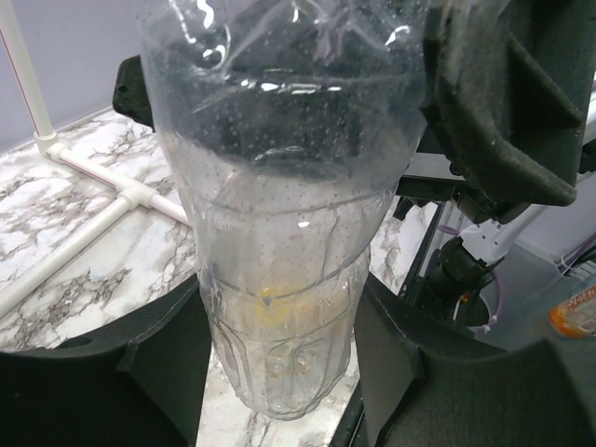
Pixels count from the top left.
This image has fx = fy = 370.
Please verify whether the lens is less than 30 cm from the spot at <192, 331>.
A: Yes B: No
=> A
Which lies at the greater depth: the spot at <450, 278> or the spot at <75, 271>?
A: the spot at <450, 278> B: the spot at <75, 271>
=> A
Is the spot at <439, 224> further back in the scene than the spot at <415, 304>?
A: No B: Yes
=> B
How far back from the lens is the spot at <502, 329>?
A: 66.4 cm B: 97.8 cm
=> A
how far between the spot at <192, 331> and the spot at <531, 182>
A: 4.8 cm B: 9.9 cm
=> B
